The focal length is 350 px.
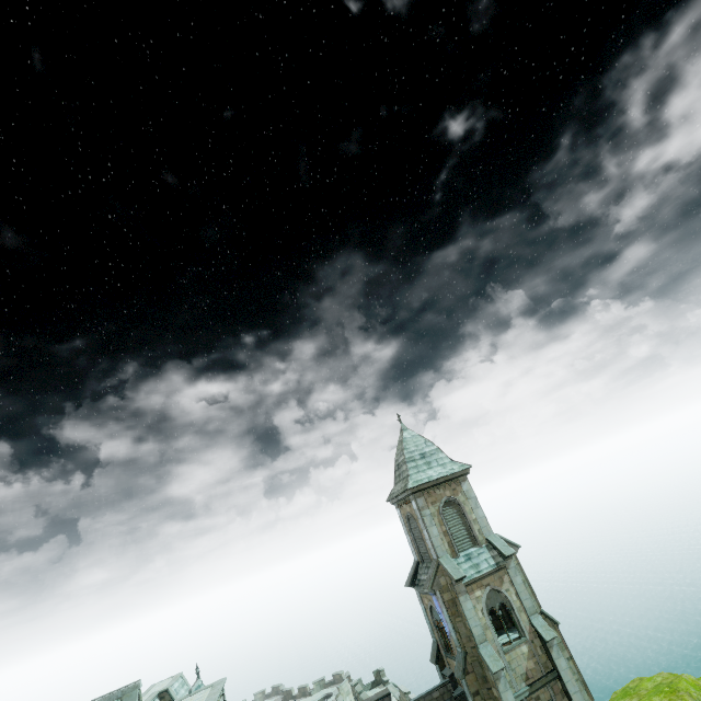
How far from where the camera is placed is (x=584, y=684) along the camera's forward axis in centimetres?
2216

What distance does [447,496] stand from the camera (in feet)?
87.7

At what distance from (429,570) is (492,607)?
4.29 m

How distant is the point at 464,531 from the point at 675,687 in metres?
12.2

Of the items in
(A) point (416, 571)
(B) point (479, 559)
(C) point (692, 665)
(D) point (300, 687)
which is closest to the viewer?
(B) point (479, 559)

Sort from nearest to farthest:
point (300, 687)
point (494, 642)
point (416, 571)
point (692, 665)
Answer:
point (494, 642), point (416, 571), point (300, 687), point (692, 665)

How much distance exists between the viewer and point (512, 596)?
23375 millimetres

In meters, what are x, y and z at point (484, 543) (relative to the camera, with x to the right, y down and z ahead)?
(9.77, 14.07, 25.52)

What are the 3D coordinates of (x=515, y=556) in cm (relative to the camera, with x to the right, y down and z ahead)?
(1195, 1497, 2541)

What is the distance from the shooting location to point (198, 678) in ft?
86.4

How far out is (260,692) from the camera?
67.4 m

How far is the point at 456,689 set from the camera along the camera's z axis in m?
23.3

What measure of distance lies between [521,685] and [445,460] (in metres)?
13.7

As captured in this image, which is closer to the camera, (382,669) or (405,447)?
(405,447)

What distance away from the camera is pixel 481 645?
21.6m

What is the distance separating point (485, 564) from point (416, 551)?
5708 mm

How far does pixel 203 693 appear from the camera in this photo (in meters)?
22.8

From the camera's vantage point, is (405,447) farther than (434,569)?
Yes

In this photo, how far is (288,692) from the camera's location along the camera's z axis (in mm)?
62438

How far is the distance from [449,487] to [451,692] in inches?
483

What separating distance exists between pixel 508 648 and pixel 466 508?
8185 millimetres

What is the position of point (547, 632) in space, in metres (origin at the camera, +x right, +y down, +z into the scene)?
(12.41, 17.80, 22.12)

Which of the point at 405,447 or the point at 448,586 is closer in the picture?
the point at 448,586
